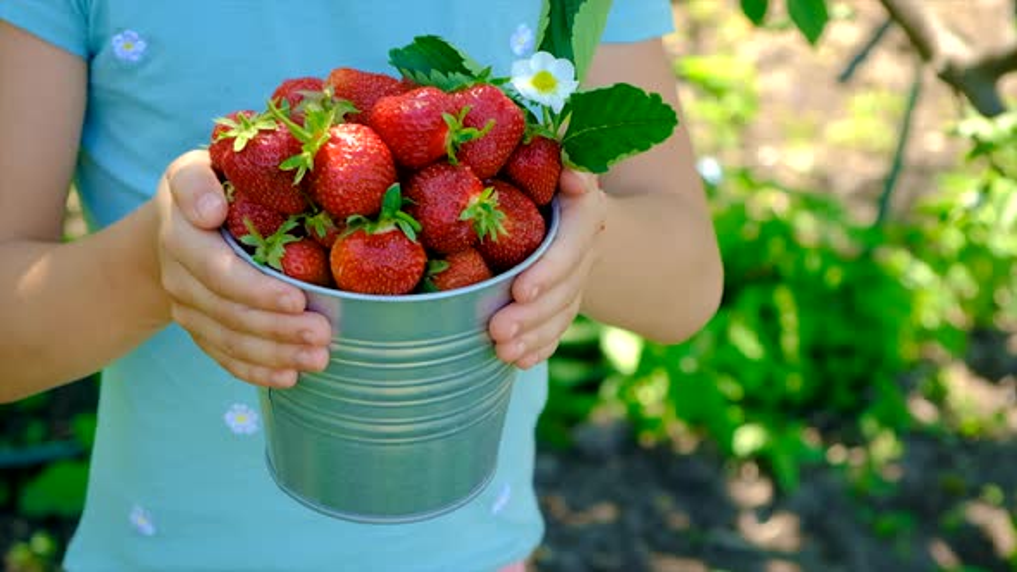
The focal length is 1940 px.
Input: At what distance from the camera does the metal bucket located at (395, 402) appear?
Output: 82.7 centimetres
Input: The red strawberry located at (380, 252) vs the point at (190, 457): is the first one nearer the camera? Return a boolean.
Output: true
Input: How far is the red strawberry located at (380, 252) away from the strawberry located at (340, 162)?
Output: 3.9 centimetres
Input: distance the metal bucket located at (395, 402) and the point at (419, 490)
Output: 6.4 centimetres
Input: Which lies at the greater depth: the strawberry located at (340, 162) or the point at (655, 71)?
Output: the point at (655, 71)
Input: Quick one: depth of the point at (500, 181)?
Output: 82.5 centimetres
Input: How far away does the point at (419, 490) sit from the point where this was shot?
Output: 87.3 centimetres
